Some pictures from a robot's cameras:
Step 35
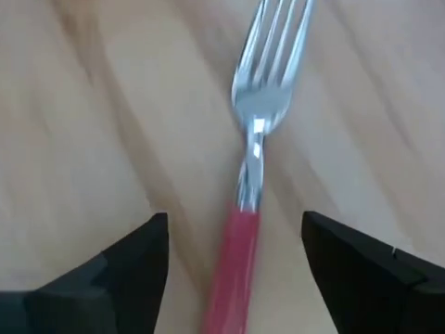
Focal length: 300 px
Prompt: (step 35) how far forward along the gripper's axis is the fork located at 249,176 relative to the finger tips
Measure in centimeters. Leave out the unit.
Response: 1.9

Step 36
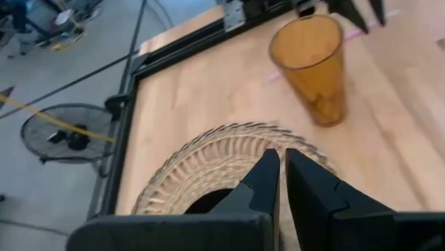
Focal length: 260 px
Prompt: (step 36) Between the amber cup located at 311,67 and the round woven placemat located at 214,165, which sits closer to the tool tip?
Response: amber cup

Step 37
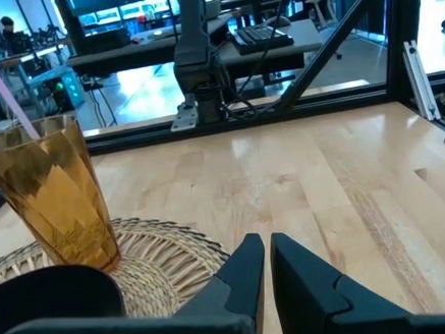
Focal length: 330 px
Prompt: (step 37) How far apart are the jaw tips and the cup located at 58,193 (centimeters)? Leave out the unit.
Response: 24.8

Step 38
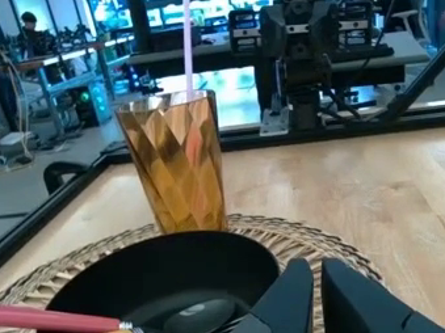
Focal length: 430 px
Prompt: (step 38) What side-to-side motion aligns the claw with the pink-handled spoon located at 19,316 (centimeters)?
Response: left 16.6

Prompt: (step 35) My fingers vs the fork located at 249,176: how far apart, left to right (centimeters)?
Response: right 0.8

